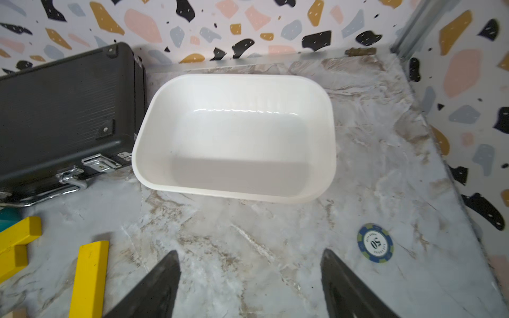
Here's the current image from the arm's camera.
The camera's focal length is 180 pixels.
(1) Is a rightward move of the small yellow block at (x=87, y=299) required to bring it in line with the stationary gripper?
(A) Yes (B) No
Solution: (A) Yes
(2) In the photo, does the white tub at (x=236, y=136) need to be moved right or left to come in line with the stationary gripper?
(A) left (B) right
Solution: (B) right
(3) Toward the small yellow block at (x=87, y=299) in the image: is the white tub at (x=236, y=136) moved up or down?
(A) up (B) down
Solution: (B) down
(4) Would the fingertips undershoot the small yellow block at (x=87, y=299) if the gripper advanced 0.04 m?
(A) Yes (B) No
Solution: (A) Yes
